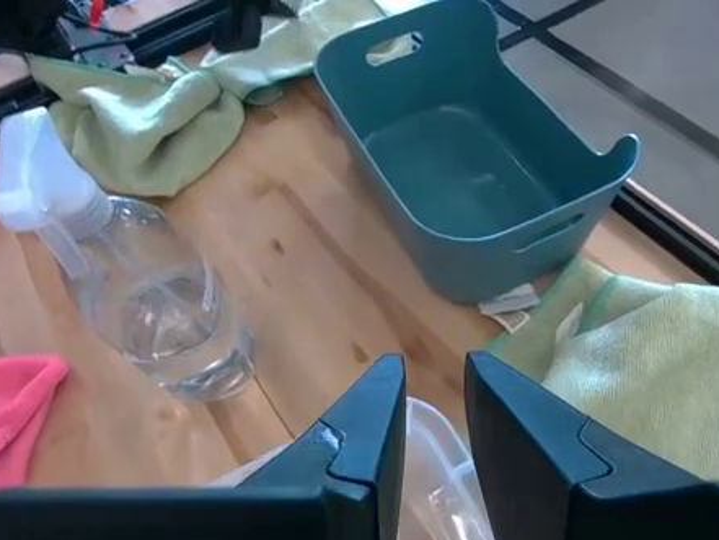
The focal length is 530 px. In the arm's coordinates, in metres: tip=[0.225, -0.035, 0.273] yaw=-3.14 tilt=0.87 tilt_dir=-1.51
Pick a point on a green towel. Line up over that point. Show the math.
Green towel: pixel (701, 366)
Where the gripper would land: (439, 528)
Gap right in the image ~ 0.172 m
Gap up in the image ~ 0.090 m
Image right, in the arm's axes = (cos(yaw), sin(yaw)) = (cos(-3.14), sin(-3.14)) = (-1.000, -0.002)
Image up, in the arm's axes = (-sin(yaw), cos(yaw)) = (0.002, -1.000)
Move = gap right * image right + gap up * image up = 0.172 * (-1.000, -0.002) + 0.090 * (0.002, -1.000) = (-0.172, -0.090) m
New position = tip + move = (0.225, -0.035) + (-0.172, -0.090) = (0.053, -0.125) m
Distance to move = sqrt((-0.172)**2 + (-0.090)**2) = 0.194 m
Lined up already (within 0.02 m)? 0.194 >= 0.02, so no
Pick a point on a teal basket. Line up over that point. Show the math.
Teal basket: pixel (494, 185)
Where the gripper would land: (439, 528)
Gap right in the image ~ 0.064 m
Gap up in the image ~ 0.311 m
Image right, in the arm's axes = (cos(yaw), sin(yaw)) = (cos(-3.14), sin(-3.14)) = (-1.000, -0.002)
Image up, in the arm's axes = (-sin(yaw), cos(yaw)) = (0.002, -1.000)
Move = gap right * image right + gap up * image up = 0.064 * (-1.000, -0.002) + 0.311 * (0.002, -1.000) = (-0.063, -0.311) m
New position = tip + move = (0.225, -0.035) + (-0.063, -0.311) = (0.162, -0.346) m
Distance to move = sqrt((-0.063)**2 + (-0.311)**2) = 0.317 m
Lined up already (within 0.02 m)? 0.317 >= 0.02, so no
